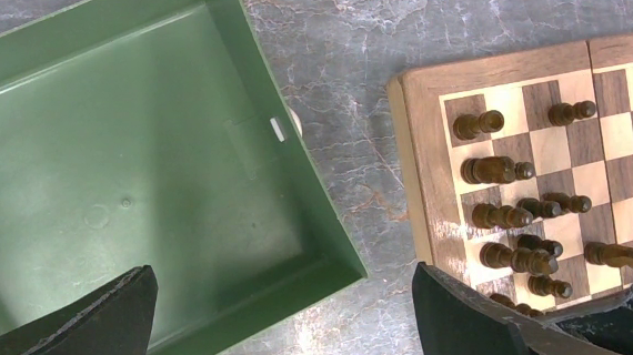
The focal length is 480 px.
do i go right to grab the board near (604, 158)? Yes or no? Yes.
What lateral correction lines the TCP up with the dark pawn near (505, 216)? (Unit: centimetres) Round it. 14 centimetres right.
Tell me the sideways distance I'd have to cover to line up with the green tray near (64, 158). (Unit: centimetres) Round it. I'd say 13 centimetres left.
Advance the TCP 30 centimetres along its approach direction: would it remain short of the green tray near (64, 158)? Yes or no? No.
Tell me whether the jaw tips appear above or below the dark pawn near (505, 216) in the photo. In the photo, the jaw tips are below the dark pawn near (505, 216).
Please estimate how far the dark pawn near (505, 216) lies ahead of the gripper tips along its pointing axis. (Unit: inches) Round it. About 5 inches, forward only.
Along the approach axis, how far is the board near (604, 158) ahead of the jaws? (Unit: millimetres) Close to 165 millimetres.
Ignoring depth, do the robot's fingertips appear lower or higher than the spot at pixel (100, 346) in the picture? The robot's fingertips are higher in the picture.
